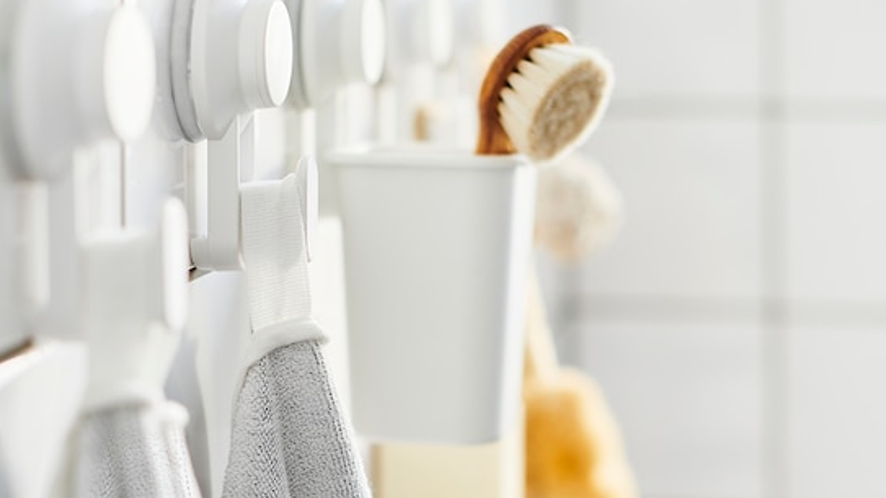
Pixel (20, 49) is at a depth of 74 cm.
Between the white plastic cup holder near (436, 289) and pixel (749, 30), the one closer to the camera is the white plastic cup holder near (436, 289).
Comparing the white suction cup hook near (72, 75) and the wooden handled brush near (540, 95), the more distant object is the wooden handled brush.
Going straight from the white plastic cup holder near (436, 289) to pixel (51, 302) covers 25 cm.
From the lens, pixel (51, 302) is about 77 cm away.
